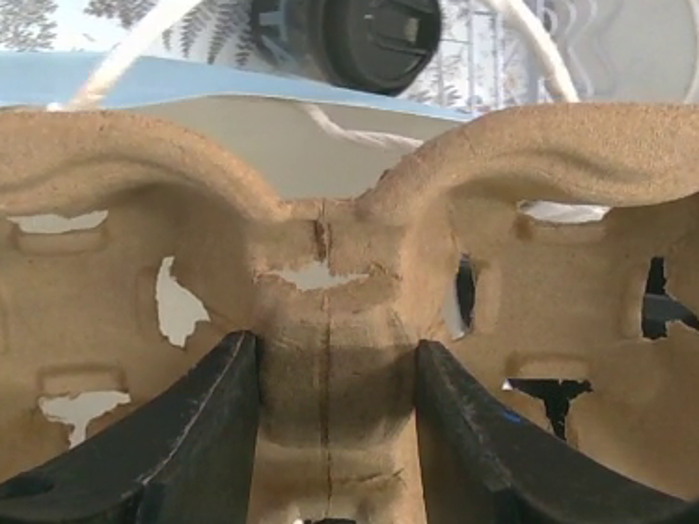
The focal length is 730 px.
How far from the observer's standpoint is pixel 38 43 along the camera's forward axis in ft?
1.279

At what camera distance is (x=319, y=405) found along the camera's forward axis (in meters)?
0.146

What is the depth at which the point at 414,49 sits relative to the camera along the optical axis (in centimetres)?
42.0

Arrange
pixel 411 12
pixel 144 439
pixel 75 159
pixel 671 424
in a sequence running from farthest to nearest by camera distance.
pixel 411 12, pixel 671 424, pixel 75 159, pixel 144 439

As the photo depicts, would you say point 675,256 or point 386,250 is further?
point 675,256

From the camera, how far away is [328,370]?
142mm

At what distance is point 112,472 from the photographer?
0.260ft

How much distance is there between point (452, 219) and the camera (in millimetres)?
150

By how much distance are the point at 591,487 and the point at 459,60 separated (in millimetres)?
556

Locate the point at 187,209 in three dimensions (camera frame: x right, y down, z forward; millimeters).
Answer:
(-33, -11, 151)

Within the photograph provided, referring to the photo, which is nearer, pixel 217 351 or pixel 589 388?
pixel 217 351

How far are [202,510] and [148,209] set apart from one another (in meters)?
0.081

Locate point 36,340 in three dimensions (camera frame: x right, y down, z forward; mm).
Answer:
(-74, 18, 171)

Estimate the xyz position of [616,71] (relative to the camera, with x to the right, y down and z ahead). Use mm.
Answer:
(214, -152, 587)

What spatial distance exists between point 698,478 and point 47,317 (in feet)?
0.500

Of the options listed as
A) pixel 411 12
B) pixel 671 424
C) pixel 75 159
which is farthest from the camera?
pixel 411 12

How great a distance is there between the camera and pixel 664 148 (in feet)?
0.405

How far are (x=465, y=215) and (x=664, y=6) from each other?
1.518 feet

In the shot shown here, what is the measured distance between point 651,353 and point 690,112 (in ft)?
0.236

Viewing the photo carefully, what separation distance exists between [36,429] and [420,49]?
314mm

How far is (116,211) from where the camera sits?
154mm

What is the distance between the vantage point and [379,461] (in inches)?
6.03

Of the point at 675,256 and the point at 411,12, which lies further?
the point at 411,12
